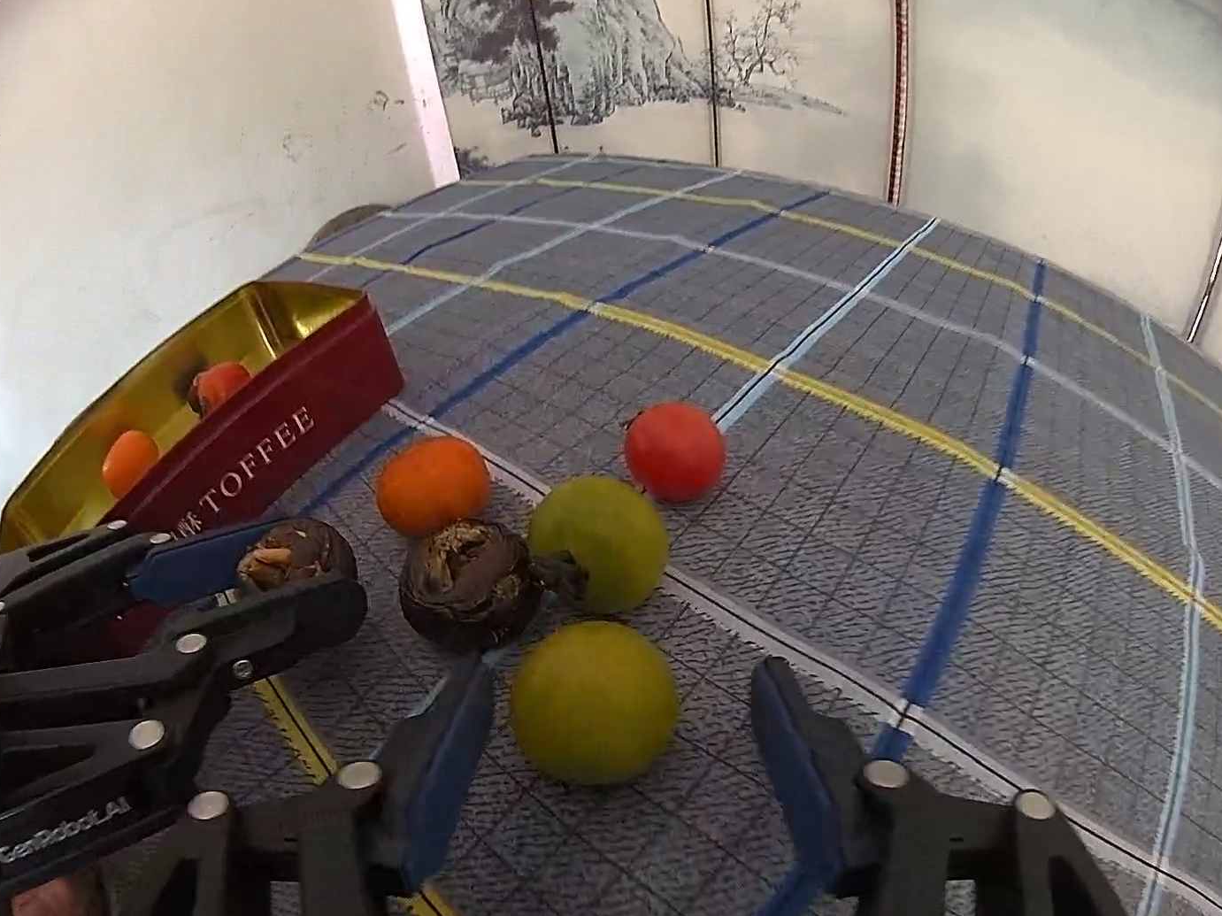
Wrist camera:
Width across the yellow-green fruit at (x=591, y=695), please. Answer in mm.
35 millimeters

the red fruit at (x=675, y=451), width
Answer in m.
0.031 meters

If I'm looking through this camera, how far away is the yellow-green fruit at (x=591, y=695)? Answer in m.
0.103 meters

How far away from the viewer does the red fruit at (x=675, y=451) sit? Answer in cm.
16.0 centimeters

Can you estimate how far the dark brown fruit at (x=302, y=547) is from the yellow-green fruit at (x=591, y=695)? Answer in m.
0.086 meters

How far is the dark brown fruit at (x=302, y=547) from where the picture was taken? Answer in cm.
12.6 centimeters

